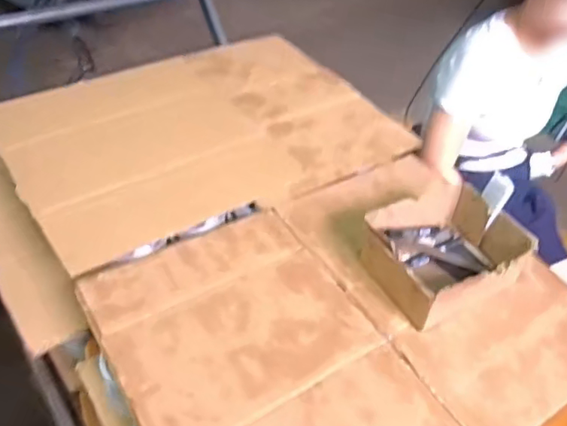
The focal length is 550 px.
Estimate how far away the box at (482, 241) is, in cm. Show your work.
Edges: (376, 283), (506, 214)
True size ~ 22.2 cm
Size in the image = sqrt((506 - 376)**2 + (283 - 214)**2) = 147 px
Distance = focal length * true size / size in the image = 550 * 22.2 / 147 = 83.1 cm
